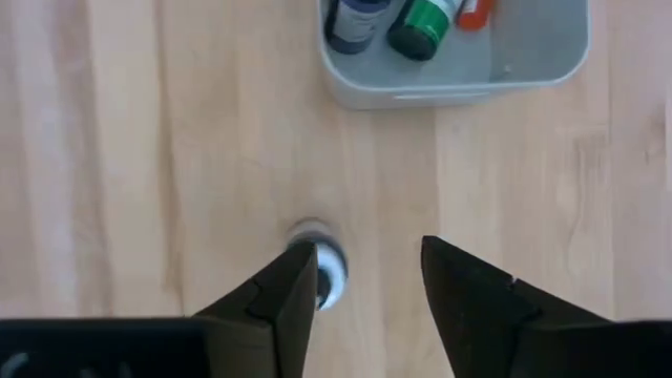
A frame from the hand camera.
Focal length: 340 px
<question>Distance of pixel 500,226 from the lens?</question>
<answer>25.4 cm</answer>
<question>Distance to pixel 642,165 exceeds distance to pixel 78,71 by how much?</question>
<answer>4.1 cm</answer>
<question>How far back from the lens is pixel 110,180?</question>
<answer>22.6 cm</answer>
